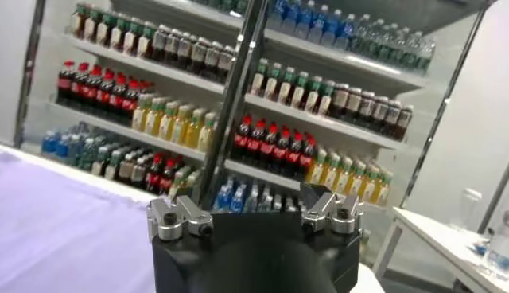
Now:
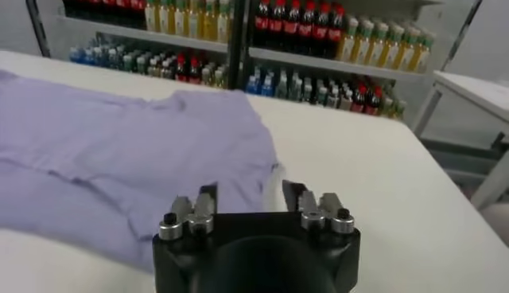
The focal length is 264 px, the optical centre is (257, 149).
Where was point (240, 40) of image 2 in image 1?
[218, 150]
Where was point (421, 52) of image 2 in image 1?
[381, 187]
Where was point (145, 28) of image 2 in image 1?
[130, 126]
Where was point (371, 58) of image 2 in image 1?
[338, 186]
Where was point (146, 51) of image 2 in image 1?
[125, 145]
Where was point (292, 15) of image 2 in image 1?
[269, 138]
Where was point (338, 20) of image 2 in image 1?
[309, 148]
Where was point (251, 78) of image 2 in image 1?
[223, 188]
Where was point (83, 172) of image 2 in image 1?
out of view
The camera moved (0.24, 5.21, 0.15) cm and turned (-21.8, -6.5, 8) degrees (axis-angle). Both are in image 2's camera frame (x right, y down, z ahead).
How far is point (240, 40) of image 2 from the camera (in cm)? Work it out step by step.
Match in image 1: (218, 150)
Lens distortion: small
With the camera's turn undone = (218, 150) rotated by (21.8, 6.5, -8) degrees = (240, 49)
Parallax in y = 49 - 40 = 9 px, too small to triangulate
Depth ~ 121.5 cm
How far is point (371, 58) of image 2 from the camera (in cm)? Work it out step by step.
Match in image 1: (338, 186)
Lens distortion: small
With the camera's turn undone = (338, 186) rotated by (21.8, 6.5, -8) degrees = (373, 69)
Parallax in y = 69 - 58 = 11 px
Pixels from centre = 69 - 149 = -80 px
Depth = (focal length * move down - pixels from centre * move ahead) / parallax = (264 * 5.21 - (-80) * 0.15) / 11 = (1375.44 - (-12)) / 11 = 1387.44 / 11 = 126.1 cm
